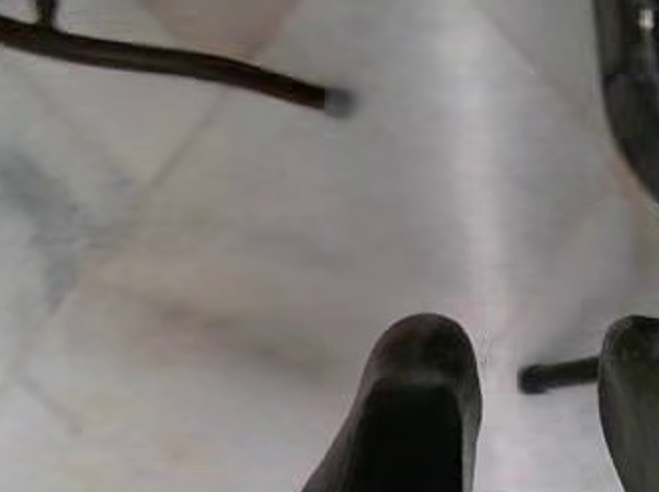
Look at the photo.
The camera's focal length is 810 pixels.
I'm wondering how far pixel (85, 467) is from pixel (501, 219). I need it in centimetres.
approximately 40.5 cm
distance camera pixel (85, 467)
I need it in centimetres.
approximately 69.7 cm
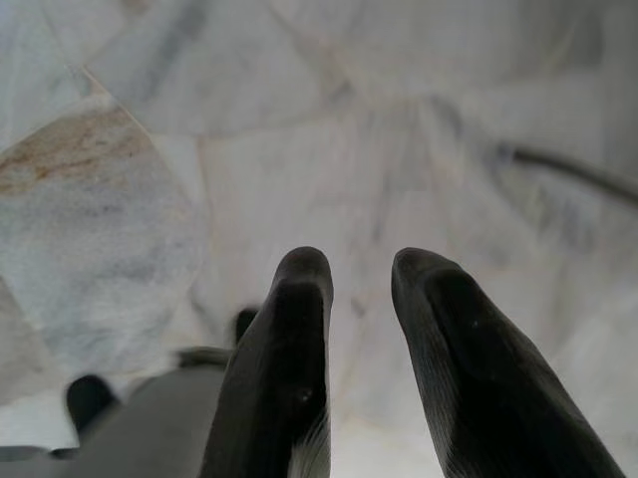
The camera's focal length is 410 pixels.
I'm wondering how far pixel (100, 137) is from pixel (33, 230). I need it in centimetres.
approximately 18.8 cm
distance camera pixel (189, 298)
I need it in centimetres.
approximately 66.1 cm
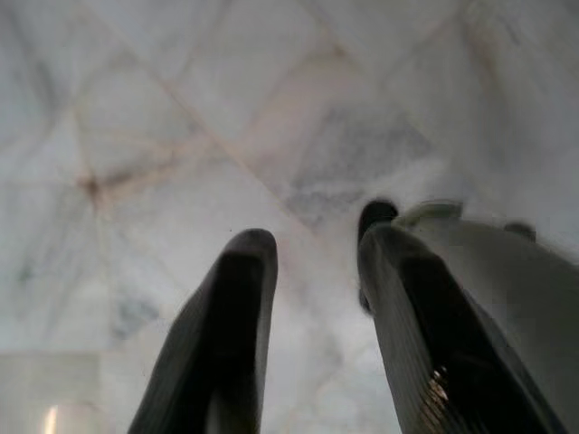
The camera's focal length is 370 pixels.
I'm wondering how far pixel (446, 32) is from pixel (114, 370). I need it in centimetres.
approximately 86.6 cm
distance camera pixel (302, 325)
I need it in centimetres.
approximately 67.4 cm
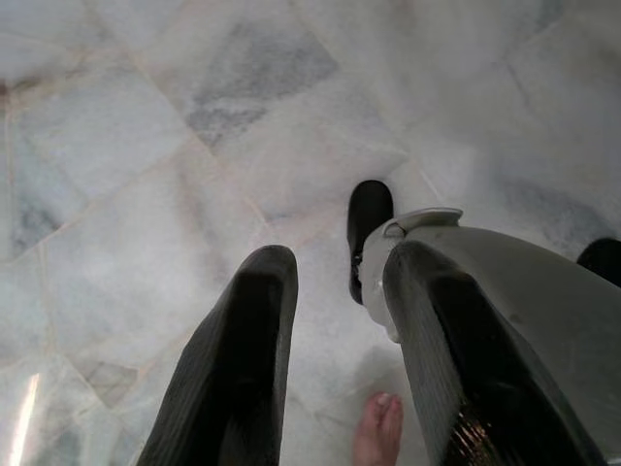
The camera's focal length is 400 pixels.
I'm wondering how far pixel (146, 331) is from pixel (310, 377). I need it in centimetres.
approximately 30.9 cm
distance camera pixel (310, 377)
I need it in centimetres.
approximately 69.2 cm
